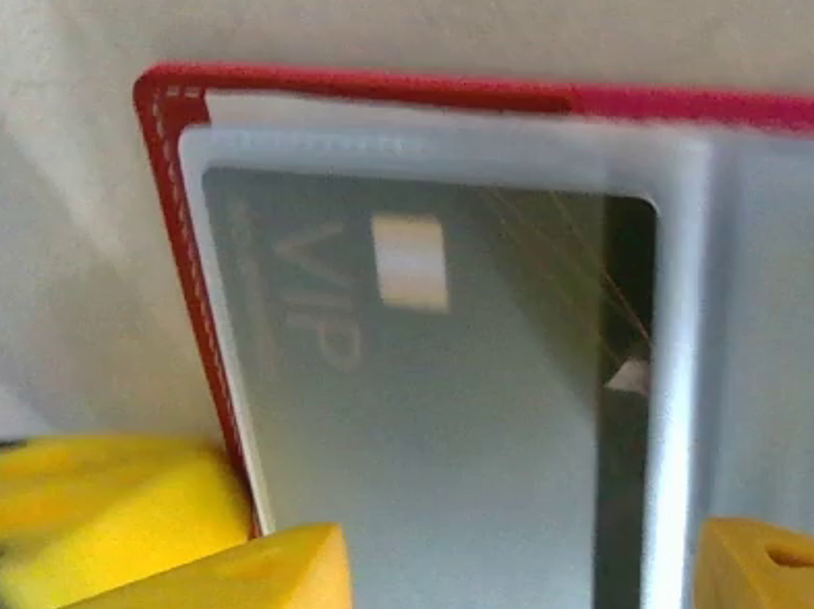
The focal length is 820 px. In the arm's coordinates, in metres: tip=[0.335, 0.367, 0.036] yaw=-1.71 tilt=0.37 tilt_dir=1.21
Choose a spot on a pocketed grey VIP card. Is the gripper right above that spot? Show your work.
Pocketed grey VIP card: pixel (413, 421)
Spot straight below the gripper: (539, 527)
Gap right in the picture ~ -0.016 m
Gap up in the picture ~ 0.012 m
Picture right, in the arm's axes = (cos(yaw), sin(yaw)) = (cos(-1.71), sin(-1.71)) = (-0.139, -0.990)
Picture up, in the arm's axes = (-sin(yaw), cos(yaw)) = (0.990, -0.139)
Move = gap right * picture right + gap up * picture up = -0.016 * (-0.139, -0.990) + 0.012 * (0.990, -0.139) = (0.014, 0.014) m
Goal = tip + move = (0.335, 0.367) + (0.014, 0.014) = (0.349, 0.381) m
Length of the move = sqrt(0.014**2 + 0.014**2) = 0.01980 m
Lined up (within 0.02 m)? 0.01980 < 0.02, so yes
